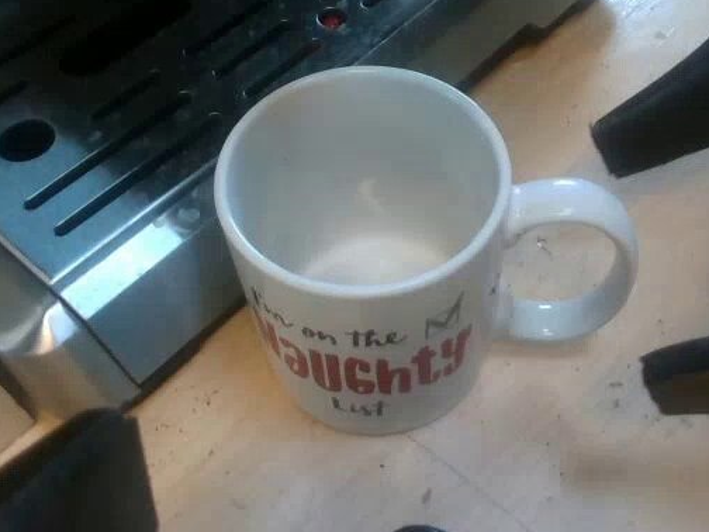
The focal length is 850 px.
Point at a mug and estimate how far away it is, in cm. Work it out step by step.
Position in the image: (370, 204)
Opposite edges: (327, 70), (485, 354)
Size in pixels = √((485 - 327)² + (354 - 70)²) = 325 px
Real size ≈ 10.5 cm
Depth = focal length · real size / size in pixels = 850 · 10.5 / 325 = 27.5 cm
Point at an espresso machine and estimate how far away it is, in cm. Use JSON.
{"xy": [135, 21], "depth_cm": 32.2}
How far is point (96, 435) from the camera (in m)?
0.107
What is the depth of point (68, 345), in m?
0.253
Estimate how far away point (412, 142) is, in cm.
27.3
